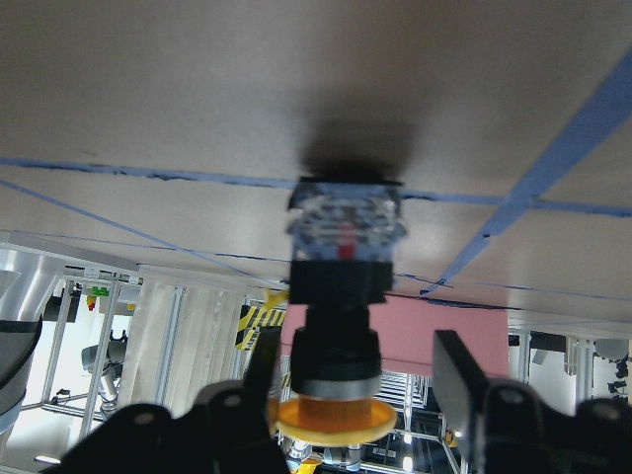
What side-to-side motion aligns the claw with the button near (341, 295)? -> 6 mm left.
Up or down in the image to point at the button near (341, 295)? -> Up.
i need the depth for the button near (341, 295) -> 146 mm.
